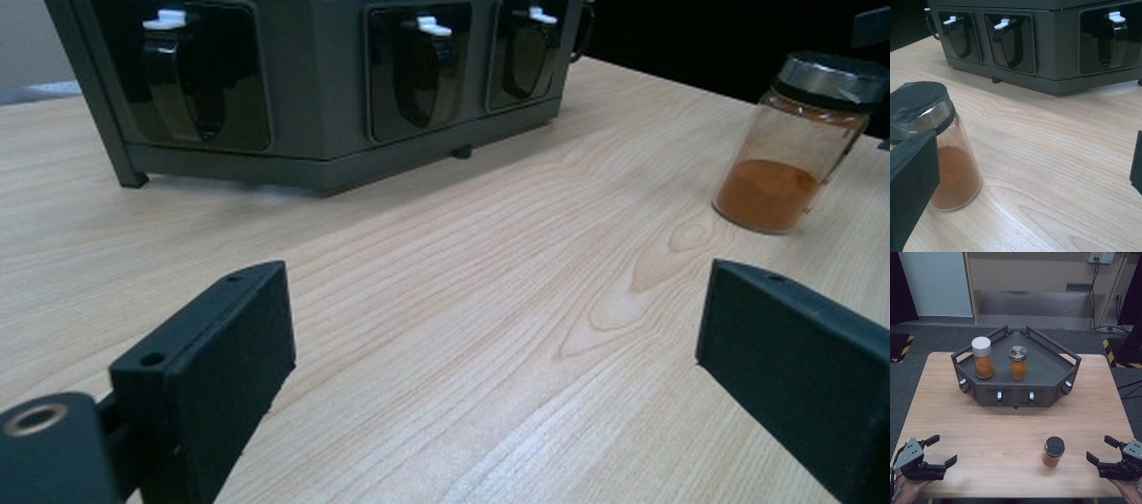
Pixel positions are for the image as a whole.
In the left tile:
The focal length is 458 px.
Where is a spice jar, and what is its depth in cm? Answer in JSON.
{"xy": [787, 148], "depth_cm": 28.0}
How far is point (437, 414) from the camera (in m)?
0.183
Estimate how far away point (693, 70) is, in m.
0.806
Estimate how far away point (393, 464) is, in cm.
16.4
